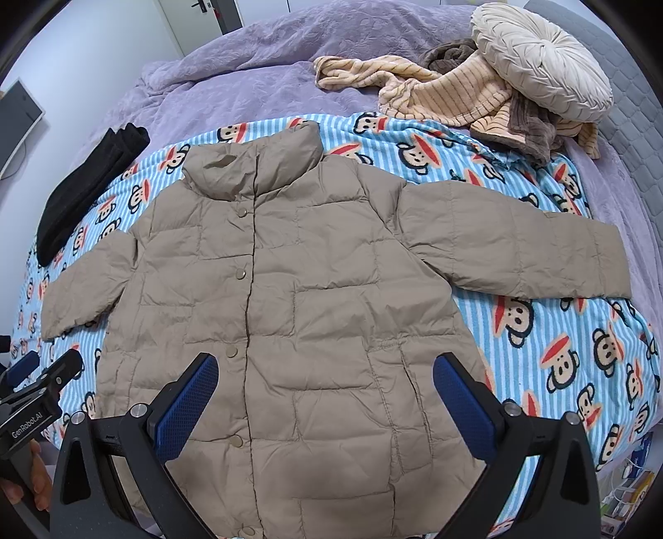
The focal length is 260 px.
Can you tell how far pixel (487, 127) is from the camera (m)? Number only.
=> 0.349
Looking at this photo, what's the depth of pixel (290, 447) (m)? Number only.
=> 0.224
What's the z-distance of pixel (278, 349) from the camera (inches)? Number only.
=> 10.7
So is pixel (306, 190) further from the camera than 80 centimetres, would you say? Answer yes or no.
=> no
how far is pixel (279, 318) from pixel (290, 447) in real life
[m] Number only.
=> 0.147
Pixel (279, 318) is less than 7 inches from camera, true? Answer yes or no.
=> no
